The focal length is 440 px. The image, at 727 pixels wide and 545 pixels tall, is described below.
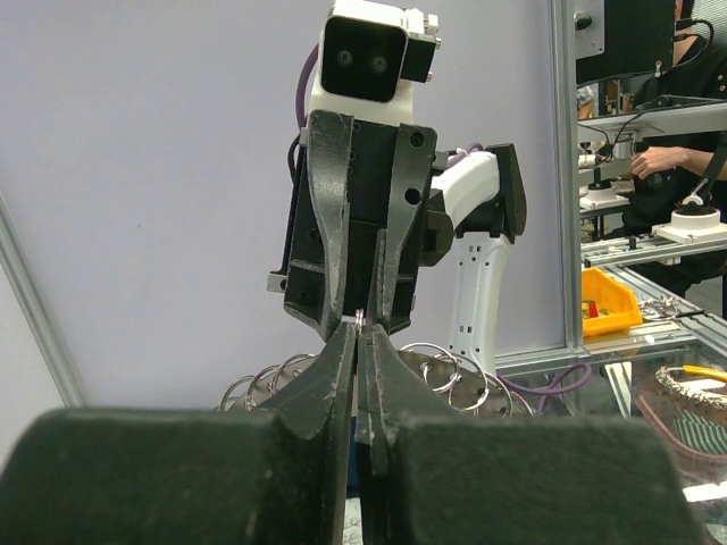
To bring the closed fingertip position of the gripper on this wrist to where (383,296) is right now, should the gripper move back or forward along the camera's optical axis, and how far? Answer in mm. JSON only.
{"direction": "forward", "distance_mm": 21}

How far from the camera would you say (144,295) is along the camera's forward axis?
856mm

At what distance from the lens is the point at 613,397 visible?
2.335ft

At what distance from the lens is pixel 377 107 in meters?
0.24

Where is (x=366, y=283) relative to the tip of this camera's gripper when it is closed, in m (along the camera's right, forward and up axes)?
(0.004, 0.074, 0.016)

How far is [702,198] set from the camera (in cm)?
120.7

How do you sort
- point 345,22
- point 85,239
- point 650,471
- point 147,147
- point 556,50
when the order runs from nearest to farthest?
point 650,471 → point 345,22 → point 556,50 → point 147,147 → point 85,239

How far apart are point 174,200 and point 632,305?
90.0 centimetres

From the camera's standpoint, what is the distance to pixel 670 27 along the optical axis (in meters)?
0.74

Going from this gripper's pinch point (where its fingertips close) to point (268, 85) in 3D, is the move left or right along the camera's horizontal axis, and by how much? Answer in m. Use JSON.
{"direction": "left", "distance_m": 0.160}

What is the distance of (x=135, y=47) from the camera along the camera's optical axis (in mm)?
717

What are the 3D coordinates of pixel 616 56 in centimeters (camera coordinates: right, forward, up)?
(45.4, 79.1, 40.4)

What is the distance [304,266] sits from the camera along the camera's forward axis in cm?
21.9

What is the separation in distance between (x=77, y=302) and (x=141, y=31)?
0.52 m

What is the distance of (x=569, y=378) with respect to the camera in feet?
2.65

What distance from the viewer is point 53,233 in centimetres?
81.8

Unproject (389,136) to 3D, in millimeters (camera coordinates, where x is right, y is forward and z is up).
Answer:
(11, 221, 71)

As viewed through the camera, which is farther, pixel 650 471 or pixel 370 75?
pixel 370 75

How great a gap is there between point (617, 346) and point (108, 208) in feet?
3.24

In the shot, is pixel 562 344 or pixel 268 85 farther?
pixel 562 344

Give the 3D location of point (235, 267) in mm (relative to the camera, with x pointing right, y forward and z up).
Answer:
(-247, 836, 21)

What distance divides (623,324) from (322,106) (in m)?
0.84

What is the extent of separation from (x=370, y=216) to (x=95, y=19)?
0.76m

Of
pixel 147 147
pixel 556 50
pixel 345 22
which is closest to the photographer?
pixel 345 22

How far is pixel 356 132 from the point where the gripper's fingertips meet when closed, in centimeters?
11.8

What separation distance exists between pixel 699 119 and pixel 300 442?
3.686 feet

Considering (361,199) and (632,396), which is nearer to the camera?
(361,199)
